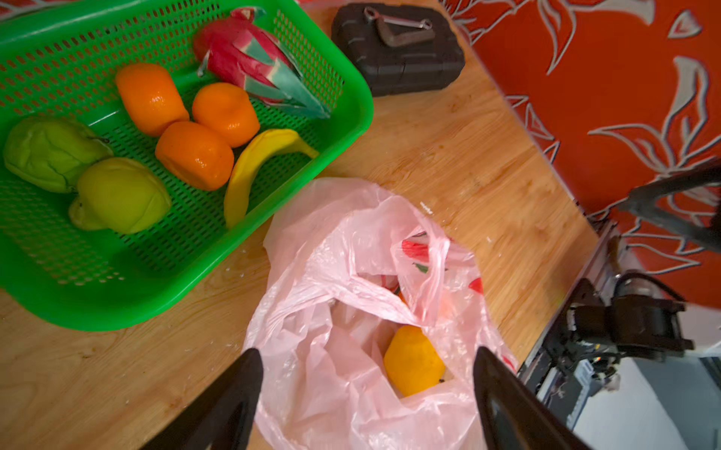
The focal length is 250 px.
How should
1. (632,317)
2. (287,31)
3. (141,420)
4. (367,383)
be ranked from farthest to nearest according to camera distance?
(632,317)
(287,31)
(141,420)
(367,383)

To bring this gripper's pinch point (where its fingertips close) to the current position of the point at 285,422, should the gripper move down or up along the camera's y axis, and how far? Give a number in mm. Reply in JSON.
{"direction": "down", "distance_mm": 109}

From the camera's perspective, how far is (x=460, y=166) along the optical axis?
502 mm

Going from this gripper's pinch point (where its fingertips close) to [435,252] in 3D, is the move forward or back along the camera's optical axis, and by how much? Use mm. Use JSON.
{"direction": "forward", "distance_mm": 124}

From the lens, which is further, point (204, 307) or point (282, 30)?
point (282, 30)

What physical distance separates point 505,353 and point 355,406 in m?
0.18

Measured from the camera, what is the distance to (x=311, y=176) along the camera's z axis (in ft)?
0.92

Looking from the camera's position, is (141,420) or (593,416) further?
(593,416)

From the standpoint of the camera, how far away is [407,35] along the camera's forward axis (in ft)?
1.42

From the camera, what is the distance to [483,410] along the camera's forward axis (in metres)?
0.09

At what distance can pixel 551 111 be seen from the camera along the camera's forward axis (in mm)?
630

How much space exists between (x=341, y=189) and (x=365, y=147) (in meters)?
0.16

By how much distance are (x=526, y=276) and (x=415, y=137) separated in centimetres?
32.7

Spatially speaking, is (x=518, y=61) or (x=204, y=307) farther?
(x=518, y=61)

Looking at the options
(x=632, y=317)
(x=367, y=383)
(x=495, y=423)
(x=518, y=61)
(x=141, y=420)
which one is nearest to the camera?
(x=495, y=423)

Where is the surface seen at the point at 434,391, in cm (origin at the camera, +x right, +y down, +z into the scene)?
(6.8, 16.5, 25.4)

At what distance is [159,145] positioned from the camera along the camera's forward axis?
26.3cm

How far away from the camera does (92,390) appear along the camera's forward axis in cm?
24.5

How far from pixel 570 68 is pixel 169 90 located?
0.76 meters

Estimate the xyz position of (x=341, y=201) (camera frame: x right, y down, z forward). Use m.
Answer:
(-0.028, -0.016, 0.286)

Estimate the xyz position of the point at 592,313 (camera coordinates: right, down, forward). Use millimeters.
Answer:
(401, 162, 450)

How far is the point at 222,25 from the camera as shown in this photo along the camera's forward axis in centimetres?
30.8

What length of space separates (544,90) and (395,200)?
2.031 feet

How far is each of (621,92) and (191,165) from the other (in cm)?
78.2

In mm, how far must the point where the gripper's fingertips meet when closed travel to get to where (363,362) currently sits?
165

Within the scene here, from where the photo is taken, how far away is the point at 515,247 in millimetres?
494

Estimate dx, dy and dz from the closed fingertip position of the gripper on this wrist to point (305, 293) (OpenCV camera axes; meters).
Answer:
(-0.043, 0.001, 0.089)
